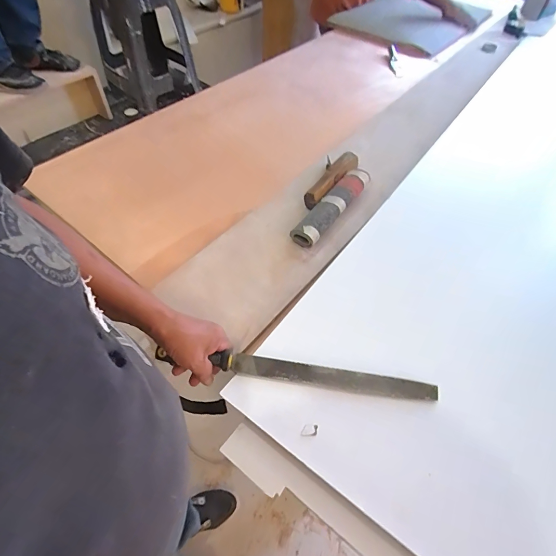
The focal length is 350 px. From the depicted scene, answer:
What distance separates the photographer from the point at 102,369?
249mm

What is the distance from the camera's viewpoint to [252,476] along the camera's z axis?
458 mm

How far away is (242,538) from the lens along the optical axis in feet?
3.478

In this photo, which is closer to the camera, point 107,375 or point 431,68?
point 107,375

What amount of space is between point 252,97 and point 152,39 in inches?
46.09

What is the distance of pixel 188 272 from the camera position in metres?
0.664

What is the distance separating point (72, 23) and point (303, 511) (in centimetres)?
235.4

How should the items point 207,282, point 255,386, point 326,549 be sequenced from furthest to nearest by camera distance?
point 326,549
point 207,282
point 255,386

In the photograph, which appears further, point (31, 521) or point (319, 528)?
point (319, 528)

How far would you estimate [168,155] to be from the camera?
106.5 cm

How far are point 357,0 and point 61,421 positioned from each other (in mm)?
2509

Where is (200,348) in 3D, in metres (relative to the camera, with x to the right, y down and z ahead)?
(-0.109, 0.098, 0.486)

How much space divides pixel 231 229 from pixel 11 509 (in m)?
0.603

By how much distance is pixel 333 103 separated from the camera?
3.834ft

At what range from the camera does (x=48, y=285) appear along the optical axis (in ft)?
0.694

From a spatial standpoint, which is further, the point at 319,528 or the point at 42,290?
the point at 319,528

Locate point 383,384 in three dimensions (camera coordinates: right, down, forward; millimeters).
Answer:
(155, 156, 509)

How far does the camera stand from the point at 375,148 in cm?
108.0

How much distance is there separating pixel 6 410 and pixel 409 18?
2.040m

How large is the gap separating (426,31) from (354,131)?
0.954 meters

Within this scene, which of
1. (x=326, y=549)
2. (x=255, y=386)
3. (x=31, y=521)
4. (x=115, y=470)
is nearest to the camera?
(x=31, y=521)

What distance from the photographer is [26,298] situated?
0.640 ft

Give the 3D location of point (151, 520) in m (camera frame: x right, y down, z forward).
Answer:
(-0.092, 0.177, 0.254)
